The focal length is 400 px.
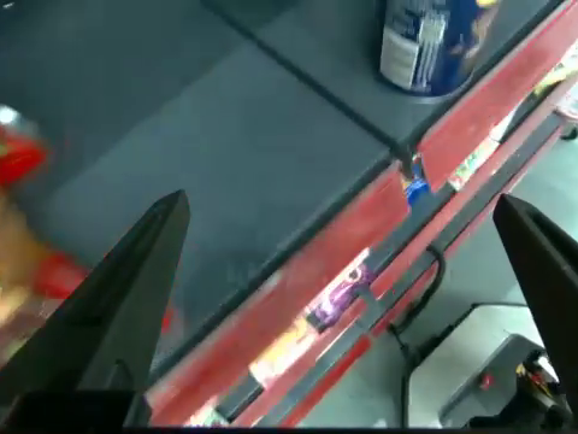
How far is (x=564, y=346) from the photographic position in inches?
3.49

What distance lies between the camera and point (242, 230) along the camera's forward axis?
237mm

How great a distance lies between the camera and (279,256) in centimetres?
22.8

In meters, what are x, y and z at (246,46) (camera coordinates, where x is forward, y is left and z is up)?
(0.294, 0.031, 0.124)

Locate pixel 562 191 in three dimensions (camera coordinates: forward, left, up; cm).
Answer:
(110.5, -79.4, 7.5)

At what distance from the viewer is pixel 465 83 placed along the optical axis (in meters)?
0.25

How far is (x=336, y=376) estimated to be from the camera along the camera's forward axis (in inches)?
37.64

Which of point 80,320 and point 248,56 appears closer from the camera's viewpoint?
point 80,320

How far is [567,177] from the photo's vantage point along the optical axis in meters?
1.12

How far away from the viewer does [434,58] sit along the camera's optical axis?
0.742 feet

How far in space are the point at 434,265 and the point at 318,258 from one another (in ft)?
2.88

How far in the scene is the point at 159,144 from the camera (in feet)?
0.89

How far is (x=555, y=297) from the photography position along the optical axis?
9.2 centimetres

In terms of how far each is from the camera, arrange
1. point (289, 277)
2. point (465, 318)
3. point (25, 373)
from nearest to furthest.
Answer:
point (25, 373)
point (289, 277)
point (465, 318)

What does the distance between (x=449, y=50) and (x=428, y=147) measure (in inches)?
2.27

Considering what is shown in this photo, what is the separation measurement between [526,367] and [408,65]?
87.1 cm

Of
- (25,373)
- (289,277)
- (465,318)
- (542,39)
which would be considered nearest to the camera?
(25,373)

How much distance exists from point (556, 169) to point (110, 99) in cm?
124.5

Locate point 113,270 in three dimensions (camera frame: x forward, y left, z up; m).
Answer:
(0.093, 0.040, -0.012)

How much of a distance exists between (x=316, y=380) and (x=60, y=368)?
3.124 ft

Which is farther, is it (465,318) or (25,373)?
(465,318)

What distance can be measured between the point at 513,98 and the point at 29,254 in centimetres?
31.9

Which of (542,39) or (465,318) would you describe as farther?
(465,318)
